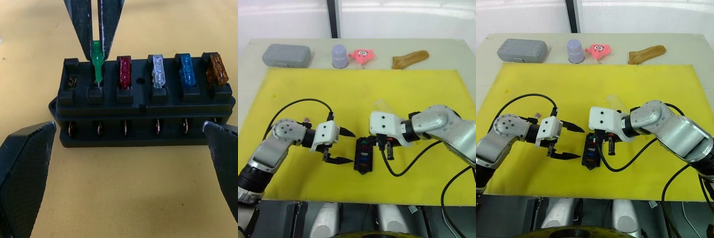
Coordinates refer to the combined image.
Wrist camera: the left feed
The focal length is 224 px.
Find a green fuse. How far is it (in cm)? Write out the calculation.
Position in the image: (95, 59)
Opposite edges: (97, 40), (97, 85)
Size in pixels = 85 - 40 = 45 px
Actual size ≈ 2.4 cm
Depth = focal length * actual size / size in pixels = 224 * 2.4 / 45 = 11.9 cm
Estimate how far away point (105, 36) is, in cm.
10.5
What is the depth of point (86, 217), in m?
0.117
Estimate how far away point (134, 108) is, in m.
0.117
